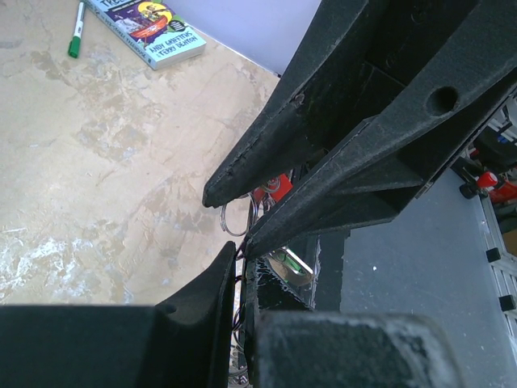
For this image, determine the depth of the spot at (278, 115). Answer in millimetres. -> Looks like 116 millimetres.
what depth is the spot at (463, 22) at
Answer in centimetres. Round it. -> Looks like 9 centimetres.
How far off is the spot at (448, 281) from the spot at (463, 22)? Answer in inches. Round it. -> That's roughly 25 inches.
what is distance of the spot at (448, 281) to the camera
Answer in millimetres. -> About 606 millimetres.
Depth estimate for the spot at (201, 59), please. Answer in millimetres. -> Somewhere near 622 millimetres.
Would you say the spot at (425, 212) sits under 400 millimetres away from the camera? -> No.
